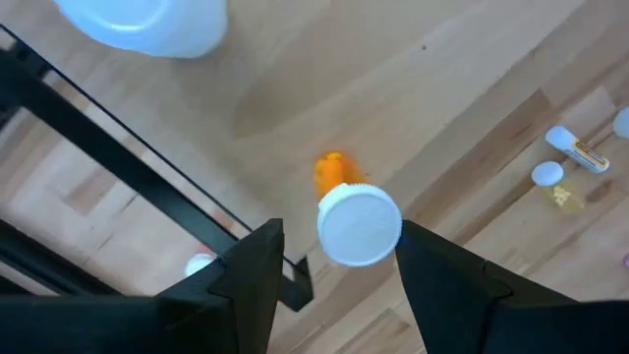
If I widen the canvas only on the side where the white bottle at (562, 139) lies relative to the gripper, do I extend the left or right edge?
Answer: right
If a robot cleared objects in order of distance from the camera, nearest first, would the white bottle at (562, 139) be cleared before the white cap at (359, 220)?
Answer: no
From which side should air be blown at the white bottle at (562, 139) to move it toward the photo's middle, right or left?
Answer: right
